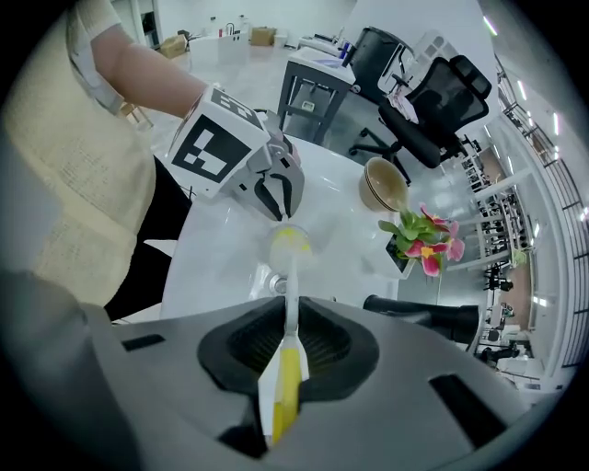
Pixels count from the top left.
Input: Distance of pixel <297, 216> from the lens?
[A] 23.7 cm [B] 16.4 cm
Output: A
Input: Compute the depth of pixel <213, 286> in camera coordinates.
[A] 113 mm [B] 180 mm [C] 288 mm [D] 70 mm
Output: B
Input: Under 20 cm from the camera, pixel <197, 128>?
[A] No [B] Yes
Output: B
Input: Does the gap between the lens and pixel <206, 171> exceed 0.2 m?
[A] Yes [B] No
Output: B
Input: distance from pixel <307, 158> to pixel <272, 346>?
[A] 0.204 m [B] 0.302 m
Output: B
